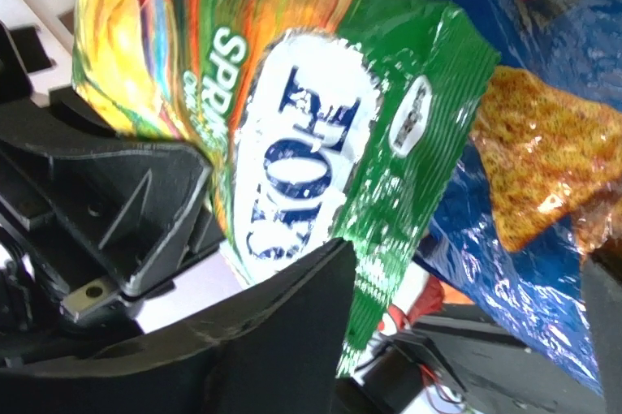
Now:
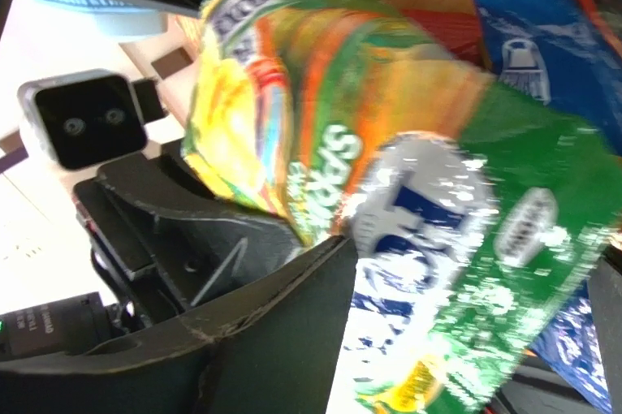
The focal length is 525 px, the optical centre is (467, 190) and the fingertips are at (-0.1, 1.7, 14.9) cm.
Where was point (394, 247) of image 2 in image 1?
[289, 151]
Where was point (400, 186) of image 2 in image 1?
[290, 84]
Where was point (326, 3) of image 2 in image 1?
out of view
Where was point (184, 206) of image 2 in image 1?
[81, 145]
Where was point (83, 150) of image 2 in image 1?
out of view
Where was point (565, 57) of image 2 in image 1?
out of view
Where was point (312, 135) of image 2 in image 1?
[199, 43]
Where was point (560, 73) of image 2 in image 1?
out of view
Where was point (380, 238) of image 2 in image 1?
[276, 143]
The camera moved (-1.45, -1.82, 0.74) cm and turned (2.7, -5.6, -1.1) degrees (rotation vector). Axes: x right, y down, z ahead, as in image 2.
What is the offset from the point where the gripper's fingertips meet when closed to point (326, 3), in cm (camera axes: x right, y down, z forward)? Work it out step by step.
Same point in image 1: out of view, so can't triangulate
Estimated depth ≈ 15.8 cm
Right of the camera = (x − centre x) × depth ÷ focal length = (326 − 467) × 15.8 ÷ 525 = -4.2 cm
Down from the camera = (y − centre y) × depth ÷ focal length = (3 − 190) × 15.8 ÷ 525 = -5.6 cm
Offset = (right, down, depth) − fingertips = (-4.2, -5.6, 15.8) − (-0.1, 1.7, 14.9) = (-4.1, -7.3, 0.9) cm
Would the fingertips close on that exact spot? no
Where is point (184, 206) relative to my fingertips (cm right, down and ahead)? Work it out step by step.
Same point in image 1: (81, 145)
Lens distortion: small
Corrected for the turn = (81, 145) rotated by (-2.7, 5.6, 1.1) degrees = (157, 165)
Shift in y = 165 − 206 = -41 px
Pixels from centre = 165 − 190 = -25 px
Depth = (focal length × move down − pixels from centre × move ahead) ÷ shift = (525 × (-1.82) − (-25) × 0.74) ÷ (-41) = (-955.5 − (-18.5)) ÷ (-41) = -937 ÷ (-41) = 22.9 cm
Right of the camera ≈ -12.5 cm
Down from the camera ≈ 0.7 cm
Offset = (right, down, depth) − fingertips = (-12.5, 0.7, 22.9) − (-0.1, 1.7, 14.9) = (-12.4, -1.0, 8.0) cm
Would the fingertips close on that exact spot? no
